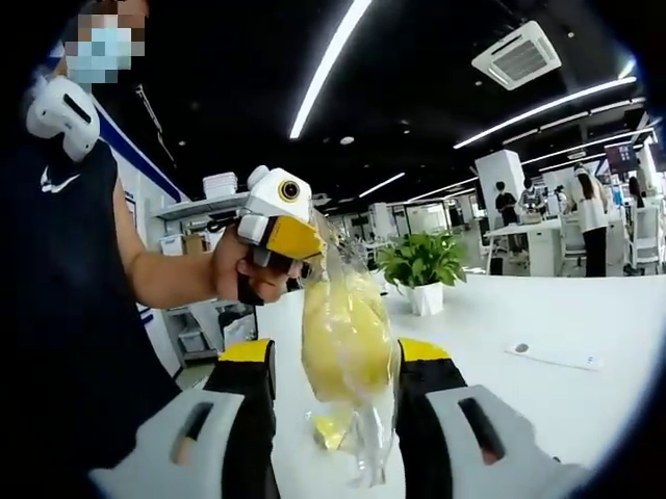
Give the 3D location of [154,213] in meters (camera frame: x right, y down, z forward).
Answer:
(-2.084, -0.361, 1.887)

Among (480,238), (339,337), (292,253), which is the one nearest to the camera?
(339,337)

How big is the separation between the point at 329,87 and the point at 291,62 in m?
0.645

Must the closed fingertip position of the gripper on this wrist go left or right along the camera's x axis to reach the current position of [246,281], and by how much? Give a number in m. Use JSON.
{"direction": "left", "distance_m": 0.114}

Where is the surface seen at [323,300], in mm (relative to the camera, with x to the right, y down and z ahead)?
(-5, 26, 100)

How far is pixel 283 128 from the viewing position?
279.7 centimetres

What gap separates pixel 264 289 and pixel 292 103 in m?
2.752

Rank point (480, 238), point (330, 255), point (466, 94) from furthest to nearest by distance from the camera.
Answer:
point (480, 238) → point (466, 94) → point (330, 255)

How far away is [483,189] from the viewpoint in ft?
15.225

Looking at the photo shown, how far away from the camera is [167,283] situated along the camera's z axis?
25.5 centimetres

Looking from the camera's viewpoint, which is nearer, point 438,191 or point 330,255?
point 330,255

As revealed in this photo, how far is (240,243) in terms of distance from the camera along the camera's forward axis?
23.1cm

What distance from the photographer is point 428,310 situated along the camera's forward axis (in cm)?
76.4

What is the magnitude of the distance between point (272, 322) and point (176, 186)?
10.887ft

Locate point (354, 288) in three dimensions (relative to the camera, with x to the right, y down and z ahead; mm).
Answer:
(9, 20, 100)

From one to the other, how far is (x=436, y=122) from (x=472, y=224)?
3323mm

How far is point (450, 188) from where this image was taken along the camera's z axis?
546.3cm

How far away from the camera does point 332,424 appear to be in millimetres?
290

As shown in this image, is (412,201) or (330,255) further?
(412,201)

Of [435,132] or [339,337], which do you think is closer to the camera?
[339,337]

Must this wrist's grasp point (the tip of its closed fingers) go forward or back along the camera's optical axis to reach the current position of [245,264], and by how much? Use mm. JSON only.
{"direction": "forward", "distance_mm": 103}

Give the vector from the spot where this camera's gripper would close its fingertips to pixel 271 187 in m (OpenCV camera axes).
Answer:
(-0.081, -0.118, 0.101)

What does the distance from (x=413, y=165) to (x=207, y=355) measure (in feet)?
17.773

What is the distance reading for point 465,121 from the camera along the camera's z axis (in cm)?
289.7

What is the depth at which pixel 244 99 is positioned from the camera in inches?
76.44

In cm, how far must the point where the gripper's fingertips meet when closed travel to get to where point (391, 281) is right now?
82.1

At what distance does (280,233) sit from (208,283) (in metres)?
0.183
